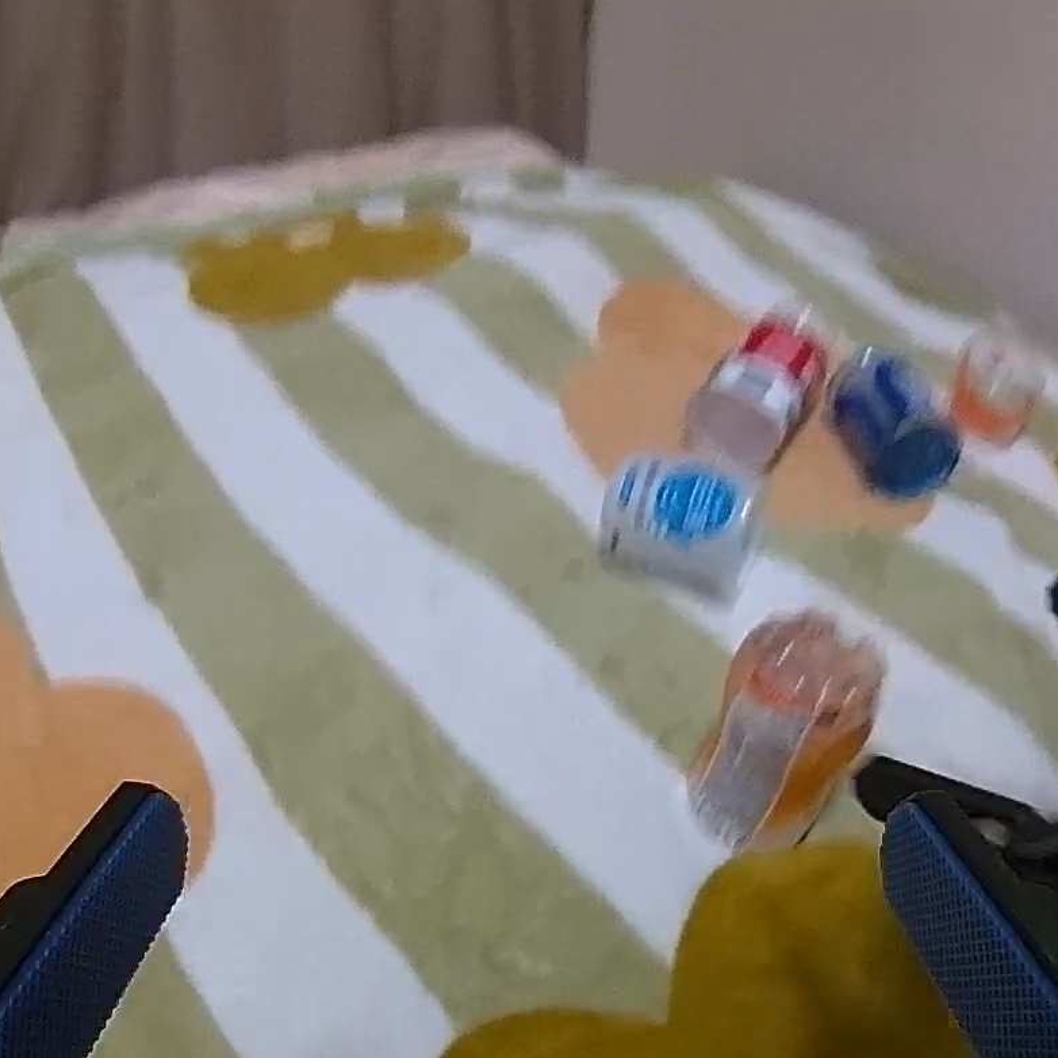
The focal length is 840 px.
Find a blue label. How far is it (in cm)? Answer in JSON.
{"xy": [690, 508], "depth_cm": 39.9}
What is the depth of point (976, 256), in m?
0.820
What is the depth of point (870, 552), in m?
0.445
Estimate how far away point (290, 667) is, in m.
0.365
